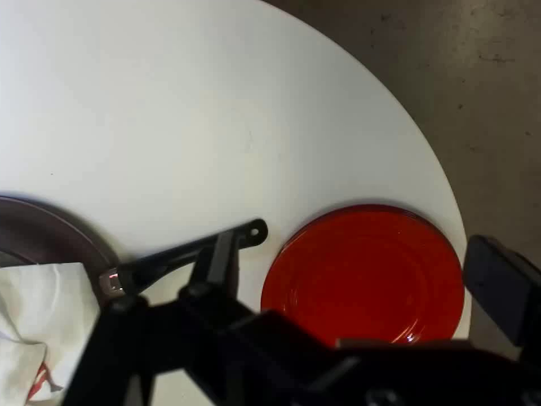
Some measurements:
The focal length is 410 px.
[request] Say how far the surface at 40,123 is from the surface at 488,252.
[reply] 49.3 centimeters
[request] The surface at 493,171 is how far from the surface at 89,215?
[reply] 126.4 centimeters
[request] Which one is farther, camera-wise: the surface at 493,171 or the surface at 488,252?
[reply] the surface at 493,171
[request] which one closer to camera, the surface at 412,38 or the surface at 30,199?
[reply] the surface at 30,199
